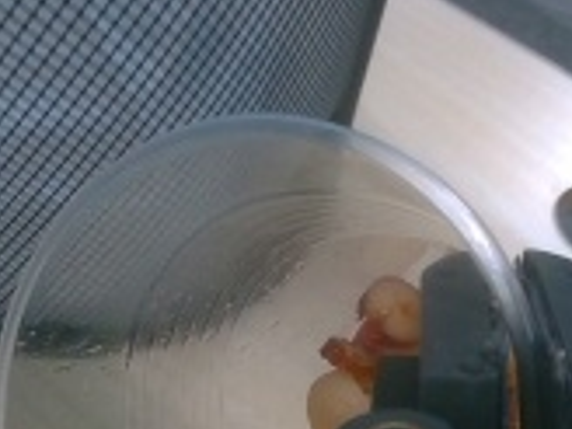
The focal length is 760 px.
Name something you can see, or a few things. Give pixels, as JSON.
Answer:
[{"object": "small round cup", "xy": [217, 367]}]

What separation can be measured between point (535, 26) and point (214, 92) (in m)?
1.458

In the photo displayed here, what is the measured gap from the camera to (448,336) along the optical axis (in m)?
0.084

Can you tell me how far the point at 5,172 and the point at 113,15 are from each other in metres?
0.053

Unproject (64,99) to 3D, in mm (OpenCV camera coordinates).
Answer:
(-48, -25, 182)

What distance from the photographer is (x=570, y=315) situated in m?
0.084

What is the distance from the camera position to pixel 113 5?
168 mm

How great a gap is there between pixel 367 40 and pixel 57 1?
0.107 m

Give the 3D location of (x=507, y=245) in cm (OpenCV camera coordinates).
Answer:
(9.3, 1.3, 30.9)

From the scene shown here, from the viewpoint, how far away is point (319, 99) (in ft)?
0.766

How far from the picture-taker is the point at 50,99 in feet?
0.597

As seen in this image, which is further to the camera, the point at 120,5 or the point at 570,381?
the point at 120,5

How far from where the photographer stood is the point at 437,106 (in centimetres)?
36.3

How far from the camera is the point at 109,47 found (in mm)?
175

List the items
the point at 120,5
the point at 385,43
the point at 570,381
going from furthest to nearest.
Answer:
the point at 385,43 > the point at 120,5 > the point at 570,381

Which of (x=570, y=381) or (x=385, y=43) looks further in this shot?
(x=385, y=43)

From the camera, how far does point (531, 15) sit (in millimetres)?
1532

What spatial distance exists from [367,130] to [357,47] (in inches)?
4.48
